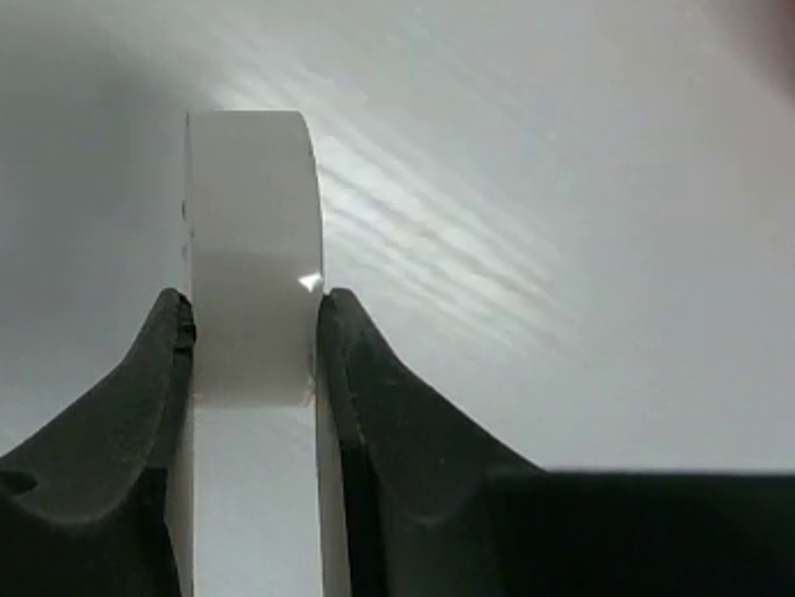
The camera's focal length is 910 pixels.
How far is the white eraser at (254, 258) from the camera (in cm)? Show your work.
Actual size ≈ 4.8 cm
Edges: (249, 112), (260, 405)
Size in pixels = sqrt((260 - 249)^2 + (405 - 112)^2) = 293 px
Distance from the camera = focal length * actual size / size in pixels = 910 * 4.8 / 293 = 14.9 cm
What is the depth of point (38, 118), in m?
0.247
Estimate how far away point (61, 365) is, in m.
0.252
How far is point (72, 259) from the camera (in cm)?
25.1
